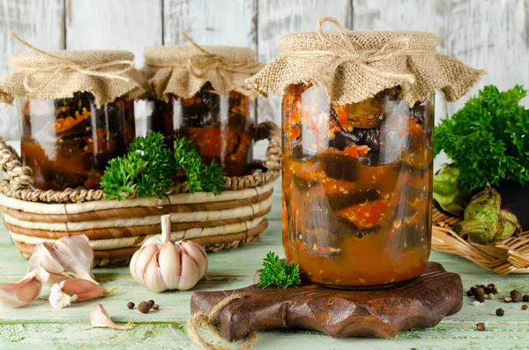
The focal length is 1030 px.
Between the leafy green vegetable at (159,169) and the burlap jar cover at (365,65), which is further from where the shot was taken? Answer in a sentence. The leafy green vegetable is further away.
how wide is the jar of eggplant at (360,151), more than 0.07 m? yes
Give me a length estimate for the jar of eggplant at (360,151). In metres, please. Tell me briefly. 0.169 m or so.
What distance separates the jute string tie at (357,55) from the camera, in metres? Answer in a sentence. I'd say 0.661 m.
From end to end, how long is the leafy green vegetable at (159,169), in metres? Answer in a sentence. My estimate is 0.095 m.
